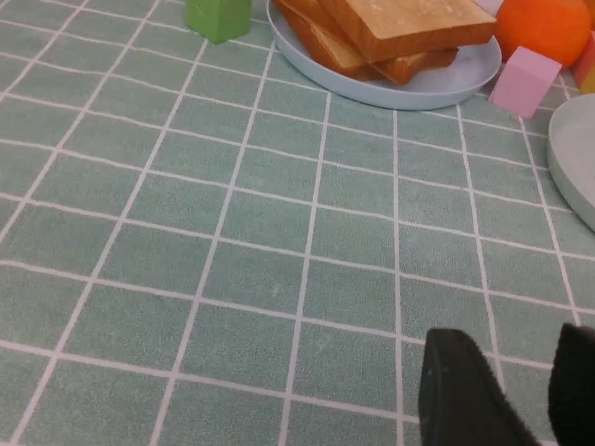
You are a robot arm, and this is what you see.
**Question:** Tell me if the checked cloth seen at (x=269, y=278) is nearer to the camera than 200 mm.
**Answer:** No

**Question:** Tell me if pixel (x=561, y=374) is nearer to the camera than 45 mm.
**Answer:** No

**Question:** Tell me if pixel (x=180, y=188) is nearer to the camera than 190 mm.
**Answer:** No

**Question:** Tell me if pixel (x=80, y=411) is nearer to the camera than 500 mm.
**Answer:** Yes

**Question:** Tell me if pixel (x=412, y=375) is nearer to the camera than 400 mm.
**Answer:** Yes

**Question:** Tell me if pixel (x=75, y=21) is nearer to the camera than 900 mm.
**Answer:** Yes

